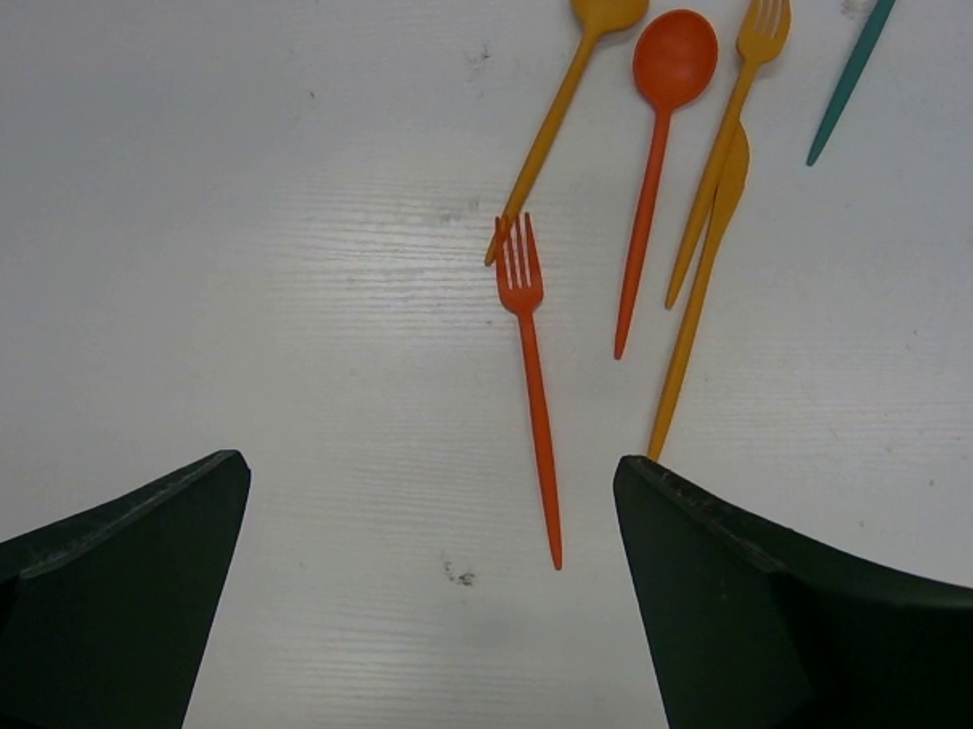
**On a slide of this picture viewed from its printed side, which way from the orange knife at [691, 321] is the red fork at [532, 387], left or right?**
Left.

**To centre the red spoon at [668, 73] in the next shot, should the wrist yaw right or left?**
Right.

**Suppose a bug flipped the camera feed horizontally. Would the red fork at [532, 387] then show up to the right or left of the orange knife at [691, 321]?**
Right.

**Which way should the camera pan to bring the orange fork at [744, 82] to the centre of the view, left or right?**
Right.

